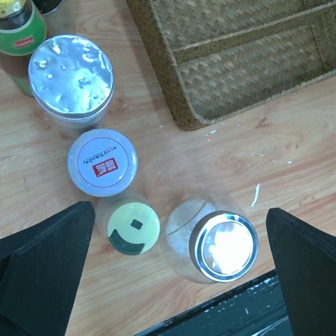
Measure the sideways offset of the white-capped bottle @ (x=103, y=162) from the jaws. 6.9 centimeters left, approximately.
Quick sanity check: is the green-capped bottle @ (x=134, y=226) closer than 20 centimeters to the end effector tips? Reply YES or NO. YES.
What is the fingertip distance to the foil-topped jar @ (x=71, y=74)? approx 12.7 centimeters
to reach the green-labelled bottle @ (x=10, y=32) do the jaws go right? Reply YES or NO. NO.
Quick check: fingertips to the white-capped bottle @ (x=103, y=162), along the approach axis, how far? I'd say 9.4 centimeters.
